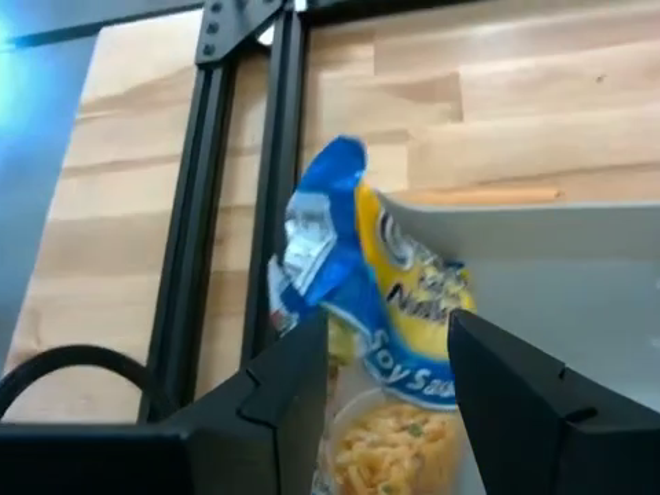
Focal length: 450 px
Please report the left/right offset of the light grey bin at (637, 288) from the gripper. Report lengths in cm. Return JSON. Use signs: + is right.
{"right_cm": 13.0}
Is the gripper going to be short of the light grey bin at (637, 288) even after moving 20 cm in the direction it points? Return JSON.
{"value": false}
